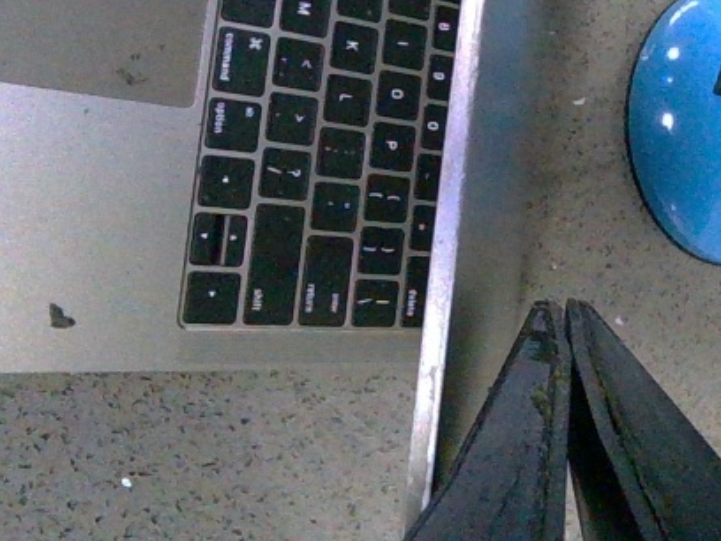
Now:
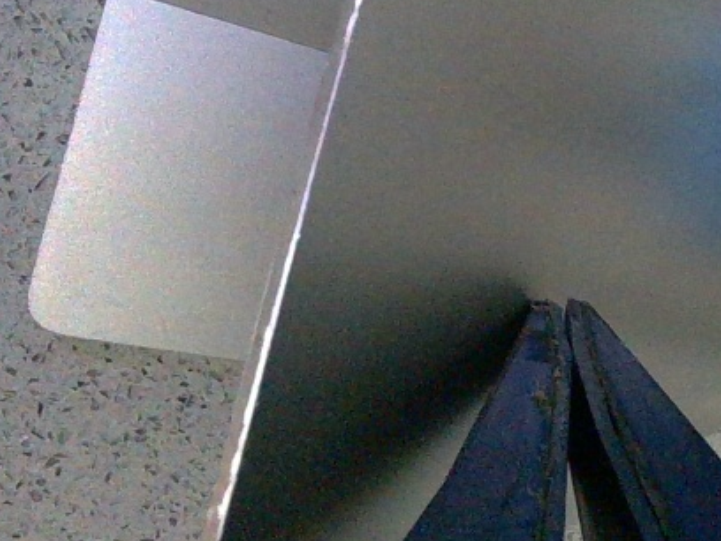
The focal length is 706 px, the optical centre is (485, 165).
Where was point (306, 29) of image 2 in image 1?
[40, 73]
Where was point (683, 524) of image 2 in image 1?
on the gripper
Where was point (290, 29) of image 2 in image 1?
[24, 74]
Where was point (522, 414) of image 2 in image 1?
on the gripper
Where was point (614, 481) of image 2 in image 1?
on the gripper
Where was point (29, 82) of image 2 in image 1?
out of view
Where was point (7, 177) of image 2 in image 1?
out of view
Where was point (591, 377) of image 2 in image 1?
on the gripper
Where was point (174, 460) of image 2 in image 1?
out of view
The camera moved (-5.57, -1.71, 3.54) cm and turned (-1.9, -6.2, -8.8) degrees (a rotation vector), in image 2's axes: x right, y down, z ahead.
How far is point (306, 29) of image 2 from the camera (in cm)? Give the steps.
Match in image 1: (40, 73)
Lens distortion: small
With the camera's turn undone = (40, 73) rotated by (1.9, 6.2, 8.8) degrees = (157, -3)
Disparity in x = 157 - 306 = -149 px
Pixels from centre = 157 - 485 = -328 px
Depth = (focal length × move right - pixels from centre × move ahead) / disparity = (706 × (-5.57) - (-328) × 3.54) / (-149) = (-3932.42 - (-1161.12)) / (-149) = -2771.3 / (-149) = 18.6 cm
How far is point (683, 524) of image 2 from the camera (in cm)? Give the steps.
Match in image 1: it moves with the camera, so can't triangulate
Depth ≈ 6.2 cm
